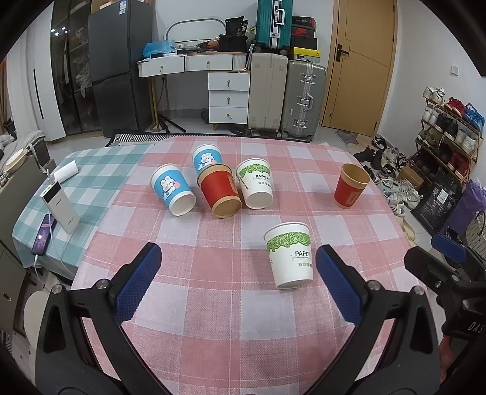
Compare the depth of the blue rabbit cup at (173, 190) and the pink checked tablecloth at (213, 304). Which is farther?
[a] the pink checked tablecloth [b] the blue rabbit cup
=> [b]
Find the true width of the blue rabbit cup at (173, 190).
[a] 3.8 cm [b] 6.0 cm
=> [b]
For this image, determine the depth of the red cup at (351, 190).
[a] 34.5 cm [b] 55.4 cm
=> [a]
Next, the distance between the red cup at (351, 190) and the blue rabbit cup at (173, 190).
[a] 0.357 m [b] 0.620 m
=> [a]
